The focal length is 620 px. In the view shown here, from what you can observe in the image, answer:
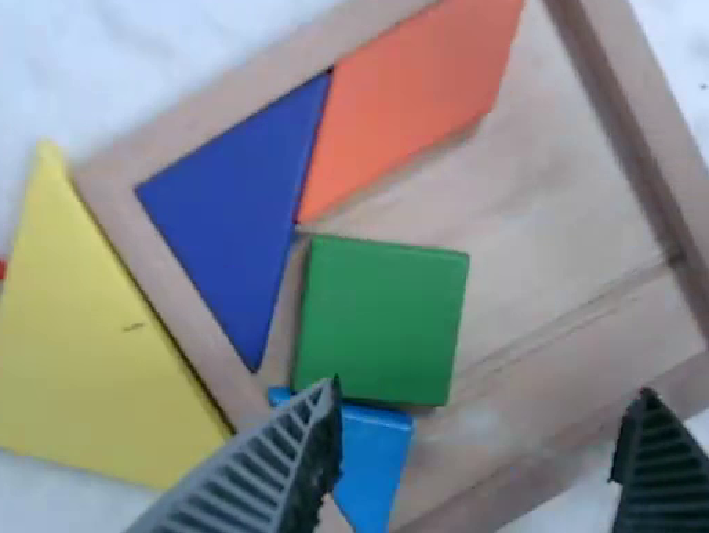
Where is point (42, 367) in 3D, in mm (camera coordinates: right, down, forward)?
(-68, 22, 139)

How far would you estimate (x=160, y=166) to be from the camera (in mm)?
139

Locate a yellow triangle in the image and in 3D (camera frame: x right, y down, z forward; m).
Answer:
(76, 347), at (-0.061, 0.018, 0.140)

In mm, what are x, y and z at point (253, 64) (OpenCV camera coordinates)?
(-22, -43, 137)

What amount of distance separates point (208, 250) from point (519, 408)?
0.084m

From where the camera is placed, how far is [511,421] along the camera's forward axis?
15.3 cm

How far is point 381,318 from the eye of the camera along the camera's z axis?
14.3cm

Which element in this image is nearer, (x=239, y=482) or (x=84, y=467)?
(x=239, y=482)

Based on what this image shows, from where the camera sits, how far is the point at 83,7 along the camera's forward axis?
141 mm

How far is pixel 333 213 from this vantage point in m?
0.146

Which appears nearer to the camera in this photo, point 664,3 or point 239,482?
point 239,482

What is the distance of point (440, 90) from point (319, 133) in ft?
0.092

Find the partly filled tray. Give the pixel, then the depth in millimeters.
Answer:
(654, 140), 139 millimeters

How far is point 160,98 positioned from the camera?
0.144 m

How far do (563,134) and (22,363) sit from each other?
5.20 inches

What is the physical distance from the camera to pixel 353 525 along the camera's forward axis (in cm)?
14.9

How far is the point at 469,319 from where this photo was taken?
151mm
